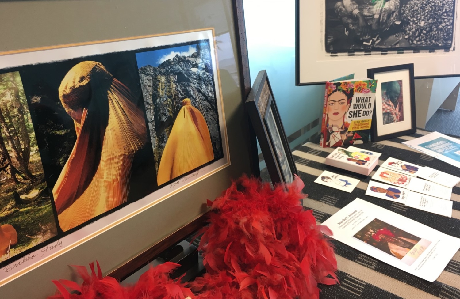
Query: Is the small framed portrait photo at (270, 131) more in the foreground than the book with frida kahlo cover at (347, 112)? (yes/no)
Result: yes
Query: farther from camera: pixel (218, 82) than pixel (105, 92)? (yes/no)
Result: yes
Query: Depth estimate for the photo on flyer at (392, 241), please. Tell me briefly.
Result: About 85.0 cm.
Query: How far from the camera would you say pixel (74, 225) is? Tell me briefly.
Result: Somewhere near 62.7 cm.
